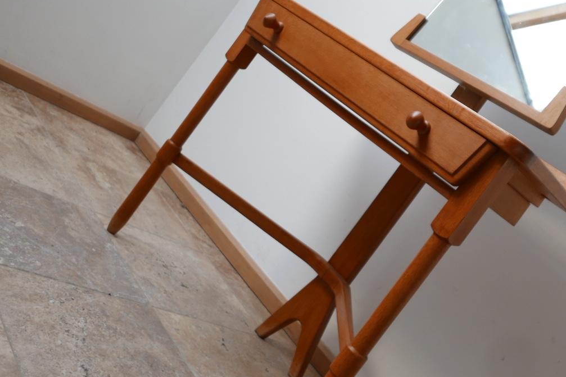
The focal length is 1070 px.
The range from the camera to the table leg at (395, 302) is 194 centimetres.
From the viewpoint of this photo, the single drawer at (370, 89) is 206 centimetres away.
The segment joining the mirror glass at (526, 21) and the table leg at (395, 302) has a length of 75 centimetres.
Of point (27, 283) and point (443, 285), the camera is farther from point (443, 285).
